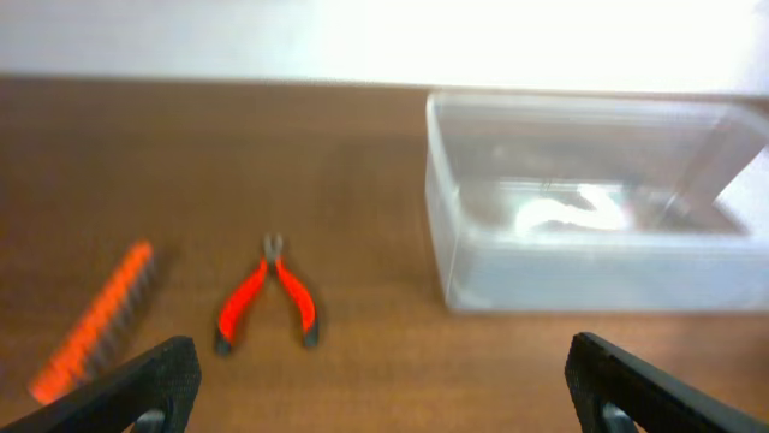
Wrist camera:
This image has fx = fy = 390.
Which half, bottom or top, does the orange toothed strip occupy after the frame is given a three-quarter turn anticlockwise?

top

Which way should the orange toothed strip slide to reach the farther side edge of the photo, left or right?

right

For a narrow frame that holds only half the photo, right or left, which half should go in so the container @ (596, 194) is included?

right

